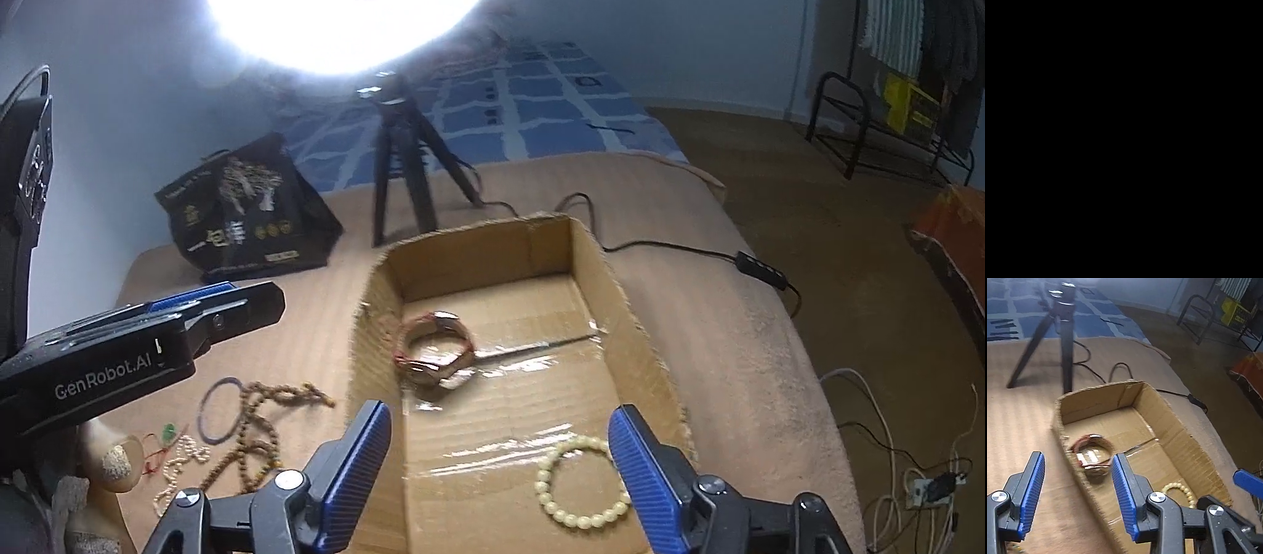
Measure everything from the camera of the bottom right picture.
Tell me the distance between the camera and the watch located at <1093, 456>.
28.5 centimeters
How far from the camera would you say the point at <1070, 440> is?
28.9 centimeters
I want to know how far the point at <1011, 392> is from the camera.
30.3 centimeters
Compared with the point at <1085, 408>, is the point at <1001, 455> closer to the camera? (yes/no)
yes
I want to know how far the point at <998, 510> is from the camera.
6.3 centimeters
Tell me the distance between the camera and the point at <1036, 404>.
31.0 centimeters
